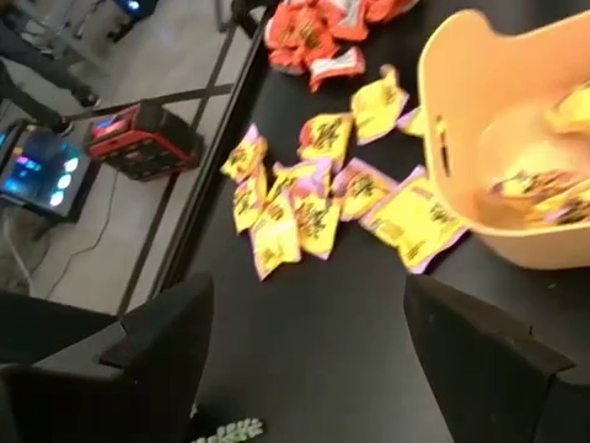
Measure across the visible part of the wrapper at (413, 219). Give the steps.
Actual span ~ 7.0 cm
Endpoints: (391, 194), (441, 250)
Span in the image = sqrt((441 - 391)**2 + (250 - 194)**2) = 75 px
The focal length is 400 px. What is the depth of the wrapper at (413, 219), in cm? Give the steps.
Distance = focal length * actual span / span in the image = 400 * 7.0 / 75 = 37.3 cm
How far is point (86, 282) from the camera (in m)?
2.22
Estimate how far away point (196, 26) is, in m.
2.69
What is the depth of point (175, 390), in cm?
8.0
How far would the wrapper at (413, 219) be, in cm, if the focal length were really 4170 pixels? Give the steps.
Distance = focal length * actual span / span in the image = 4170 * 7.0 / 75 = 389.2 cm
